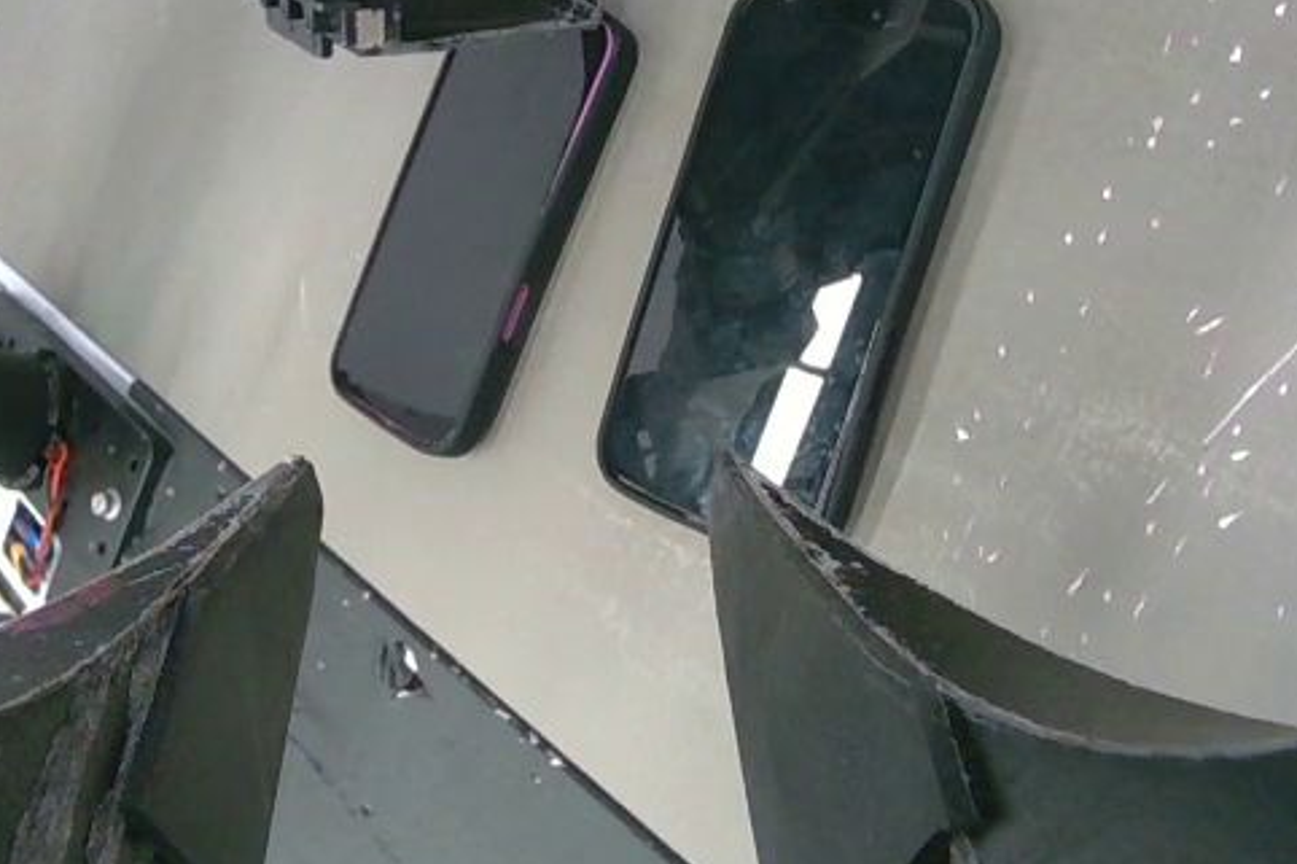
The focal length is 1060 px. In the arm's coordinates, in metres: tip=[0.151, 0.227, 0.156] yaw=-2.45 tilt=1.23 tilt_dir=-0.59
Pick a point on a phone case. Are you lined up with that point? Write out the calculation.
Phone case: pixel (843, 485)
Spot straight below the gripper: (884, 541)
Offset right in the picture: about -0.005 m
Offset up in the picture: about 0.012 m
Picture right, in the arm's axes = (cos(yaw), sin(yaw)) = (cos(-2.45), sin(-2.45)) = (-0.770, -0.638)
Picture up, in the arm's axes = (-sin(yaw), cos(yaw)) = (0.638, -0.770)
Move = offset right * picture right + offset up * picture up = -0.005 * (-0.770, -0.638) + 0.012 * (0.638, -0.770) = (0.012, -0.006) m
Goal = tip + move = (0.151, 0.227) + (0.012, -0.006) = (0.163, 0.221) m
Length of the move = sqrt(0.012^2 + (-0.006)^2) = 0.013 m
Lined up (within 0.02 m)? 0.013 < 0.02, so yes
